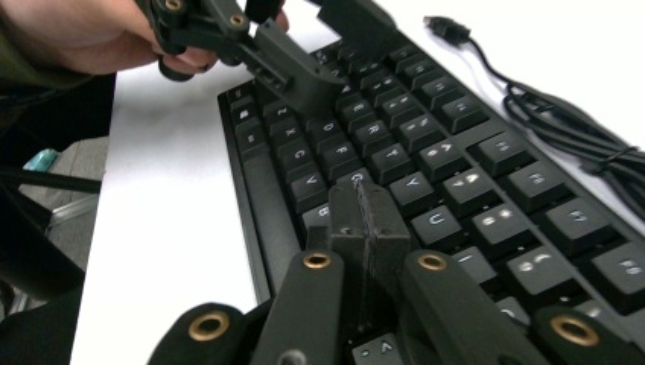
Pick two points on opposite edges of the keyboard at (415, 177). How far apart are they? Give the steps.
True size ~ 16.5 cm
Edges: (230, 152), (601, 203)
Size in the image = sqrt((601 - 230)**2 + (203 - 152)**2) = 374 px
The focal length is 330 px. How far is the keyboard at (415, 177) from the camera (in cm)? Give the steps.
Depth = focal length * true size / size in the image = 330 * 16.5 / 374 = 14.6 cm
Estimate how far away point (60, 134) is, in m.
1.161
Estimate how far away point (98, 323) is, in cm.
15.5
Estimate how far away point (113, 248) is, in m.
0.181
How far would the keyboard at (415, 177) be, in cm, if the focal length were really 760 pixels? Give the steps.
Depth = focal length * true size / size in the image = 760 * 16.5 / 374 = 33.5 cm
